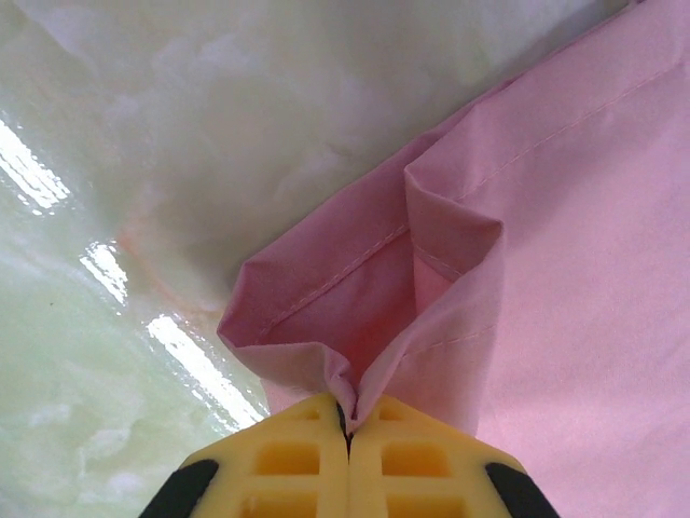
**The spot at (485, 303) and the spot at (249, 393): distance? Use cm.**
6.8 centimeters

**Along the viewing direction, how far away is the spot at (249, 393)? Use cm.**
11.7 centimeters

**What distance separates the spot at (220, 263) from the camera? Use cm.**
10.1 centimeters

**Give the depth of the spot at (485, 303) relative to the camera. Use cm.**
10.9 centimeters

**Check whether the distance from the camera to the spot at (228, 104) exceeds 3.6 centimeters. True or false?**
true

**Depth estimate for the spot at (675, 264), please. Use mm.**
141 millimeters

